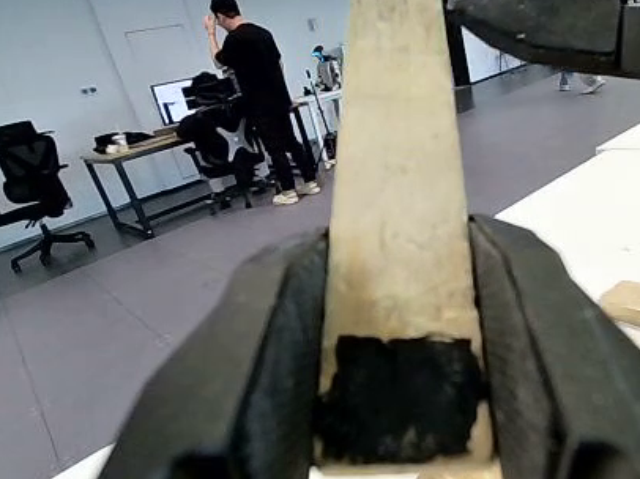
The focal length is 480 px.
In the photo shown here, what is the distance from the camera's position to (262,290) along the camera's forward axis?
6.8 cm

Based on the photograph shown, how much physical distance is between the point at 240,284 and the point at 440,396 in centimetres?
3.5

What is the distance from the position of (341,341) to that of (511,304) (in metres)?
0.028

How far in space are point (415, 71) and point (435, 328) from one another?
0.058 metres

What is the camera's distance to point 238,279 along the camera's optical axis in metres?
0.071

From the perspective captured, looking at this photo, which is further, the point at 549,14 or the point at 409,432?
the point at 549,14

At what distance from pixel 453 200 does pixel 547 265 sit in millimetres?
24

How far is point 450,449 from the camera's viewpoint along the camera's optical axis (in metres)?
0.070

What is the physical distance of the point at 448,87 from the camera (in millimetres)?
100

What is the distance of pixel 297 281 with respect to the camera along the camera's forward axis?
72 mm

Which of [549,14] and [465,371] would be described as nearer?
[465,371]

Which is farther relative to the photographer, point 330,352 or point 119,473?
point 330,352

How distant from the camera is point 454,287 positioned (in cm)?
7.9

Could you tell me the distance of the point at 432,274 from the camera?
0.265 feet

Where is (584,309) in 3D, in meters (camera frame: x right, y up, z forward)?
(0.034, -0.009, 0.059)

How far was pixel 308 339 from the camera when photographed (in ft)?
0.240

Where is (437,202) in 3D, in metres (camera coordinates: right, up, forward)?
(0.022, 0.007, 0.087)

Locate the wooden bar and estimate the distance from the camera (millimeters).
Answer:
[396,129], 97 millimeters
